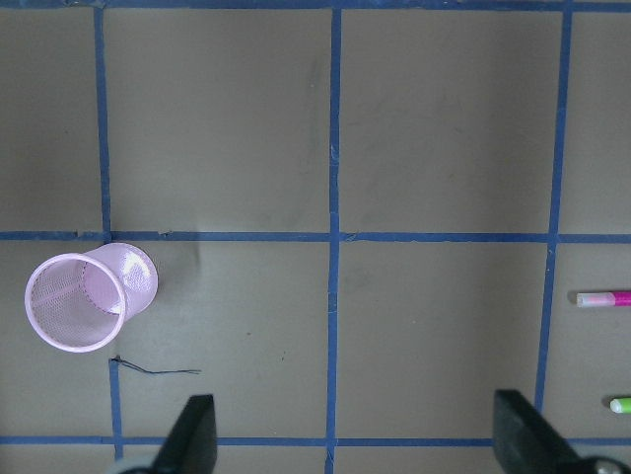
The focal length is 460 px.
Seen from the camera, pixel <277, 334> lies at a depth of 20.3 inches.
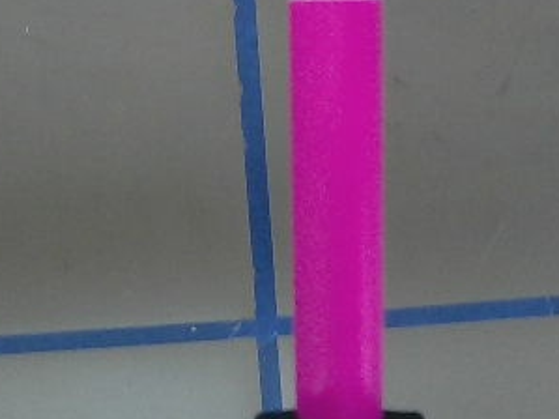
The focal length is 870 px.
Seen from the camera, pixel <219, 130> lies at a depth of 15.5 inches.
